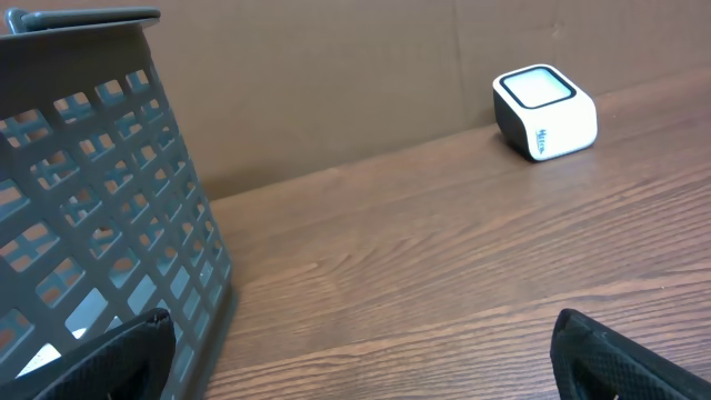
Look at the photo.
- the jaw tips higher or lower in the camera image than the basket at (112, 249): Lower.
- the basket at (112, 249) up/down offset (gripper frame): 4.9 centimeters down.
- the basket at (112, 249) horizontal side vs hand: Left.
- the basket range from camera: 21.5 centimeters.
